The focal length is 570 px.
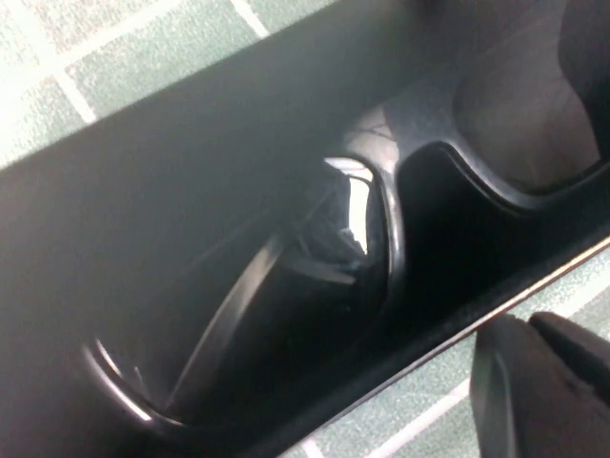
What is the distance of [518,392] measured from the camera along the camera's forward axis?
0.270ft

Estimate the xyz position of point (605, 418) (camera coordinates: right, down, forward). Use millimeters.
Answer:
(40, 24, 76)

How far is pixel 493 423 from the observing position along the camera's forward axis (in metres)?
0.10

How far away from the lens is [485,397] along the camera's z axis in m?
0.10

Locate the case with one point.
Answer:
[143,191]

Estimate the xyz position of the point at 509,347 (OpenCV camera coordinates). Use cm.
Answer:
(3.4, 1.8, 9.6)

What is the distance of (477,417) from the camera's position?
111 mm

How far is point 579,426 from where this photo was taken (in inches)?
2.89

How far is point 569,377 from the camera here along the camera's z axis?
3.40 inches

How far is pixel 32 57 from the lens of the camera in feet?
0.64

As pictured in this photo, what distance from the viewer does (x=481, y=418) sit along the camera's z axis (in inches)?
4.24
